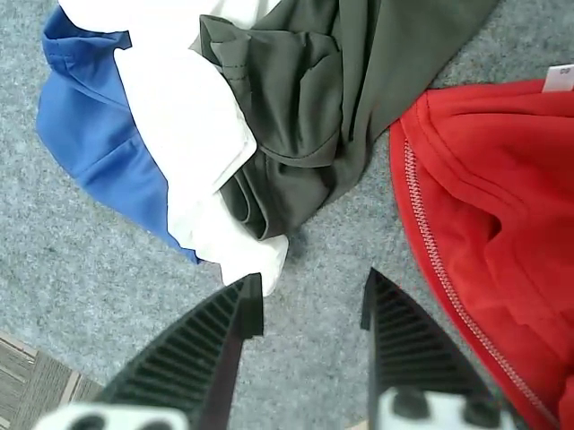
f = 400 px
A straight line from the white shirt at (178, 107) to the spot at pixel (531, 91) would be 8 in long.
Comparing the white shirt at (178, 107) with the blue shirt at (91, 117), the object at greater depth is the blue shirt.
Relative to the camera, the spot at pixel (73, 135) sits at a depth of 10 in.
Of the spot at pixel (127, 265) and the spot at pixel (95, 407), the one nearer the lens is the spot at pixel (95, 407).
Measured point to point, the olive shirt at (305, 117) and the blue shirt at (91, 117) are 6 in apart.
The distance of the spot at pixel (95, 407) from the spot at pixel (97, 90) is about 9 in.
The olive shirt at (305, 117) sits 9 in from the camera.
